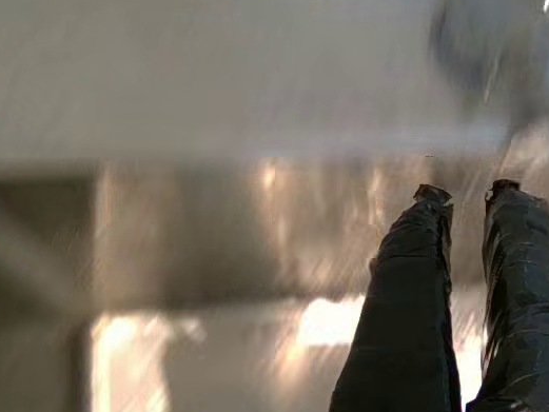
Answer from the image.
Q: Is point (326, 328) nearer the camera than point (274, 163), or is it the reverse?
A: Point (274, 163) is closer.
Q: Along the viewing direction, how far away is point (175, 401)? In cm, please.
A: That's 44.4 cm.
Q: What is the distance between the camera and point (540, 164)? In cm, please.
A: Close to 31.4 cm.
Q: Please tell me the depth of point (504, 163) as seen from the camera. In cm, please.
A: Its depth is about 30.4 cm.
Q: Along the viewing direction, how far away is point (57, 377)? In cm, please.
A: Estimated at 41.7 cm.
Q: Estimate the distance from the camera to point (102, 123). In cm, please.
A: It's about 29.4 cm away.
